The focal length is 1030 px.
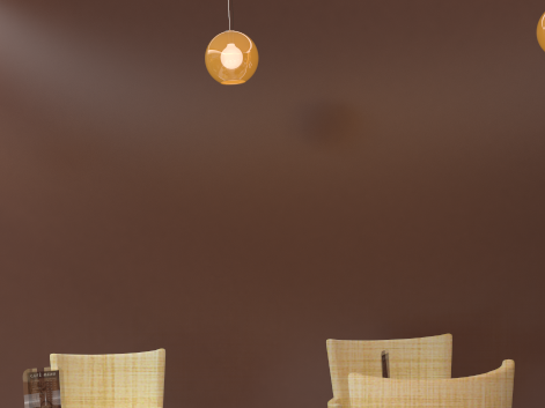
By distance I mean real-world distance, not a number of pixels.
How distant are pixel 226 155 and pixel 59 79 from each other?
4.39 feet

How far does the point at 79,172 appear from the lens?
7.34m

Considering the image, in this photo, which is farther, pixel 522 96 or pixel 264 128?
pixel 264 128

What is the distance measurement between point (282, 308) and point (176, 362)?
2.81 ft

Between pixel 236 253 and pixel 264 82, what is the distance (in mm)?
1198

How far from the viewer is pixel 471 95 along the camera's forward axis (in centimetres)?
681

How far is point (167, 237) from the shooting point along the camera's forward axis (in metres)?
7.25

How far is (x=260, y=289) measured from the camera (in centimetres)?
712

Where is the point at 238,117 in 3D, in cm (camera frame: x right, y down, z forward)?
(-24, -60, 722)

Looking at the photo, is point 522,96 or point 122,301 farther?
point 122,301

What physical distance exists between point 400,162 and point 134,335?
87.3 inches

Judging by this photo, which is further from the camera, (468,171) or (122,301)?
(122,301)

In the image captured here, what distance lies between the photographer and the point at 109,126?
24.1 feet

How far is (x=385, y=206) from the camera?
274 inches

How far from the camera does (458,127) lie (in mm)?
6825

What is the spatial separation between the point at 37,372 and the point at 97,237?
223 cm

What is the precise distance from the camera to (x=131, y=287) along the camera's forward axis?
7259 mm

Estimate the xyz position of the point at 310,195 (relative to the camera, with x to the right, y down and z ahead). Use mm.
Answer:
(260, -52, 7089)

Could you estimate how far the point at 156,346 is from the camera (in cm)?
721

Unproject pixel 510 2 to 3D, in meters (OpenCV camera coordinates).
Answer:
(1.51, -1.27, 6.73)

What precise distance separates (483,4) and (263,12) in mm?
1478
